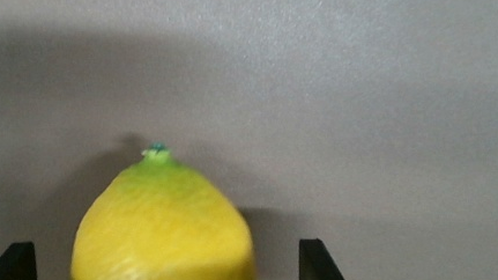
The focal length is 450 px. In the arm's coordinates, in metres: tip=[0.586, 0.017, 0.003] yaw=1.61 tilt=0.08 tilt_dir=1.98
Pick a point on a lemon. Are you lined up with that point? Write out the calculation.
Lemon: pixel (162, 260)
Where the gripper would land: (168, 246)
Error right in the picture ≈ -0.002 m
Error up in the picture ≈ 0.019 m, after correcting for the viewing angle (in raw pixels, the point is below the landing spot)
Picture right, in the arm's axes = (cos(yaw), sin(yaw)) = (cos(1.61), sin(1.61)) = (-0.039, 0.999)
Picture up, in the arm's axes = (-sin(yaw), cos(yaw)) = (-0.999, -0.039)
Move = error right × picture right + error up × picture up = -0.002 × (-0.039, 0.999) + 0.019 × (-0.999, -0.039) = (-0.019, -0.003) m
New position = tip + move = (0.586, 0.017) + (-0.019, -0.003) = (0.567, 0.014) m
Length of the move = √((-0.019)² + (-0.003)²) = 0.019 m
Lined up (within 0.02 m)? 0.019 < 0.02, so yes
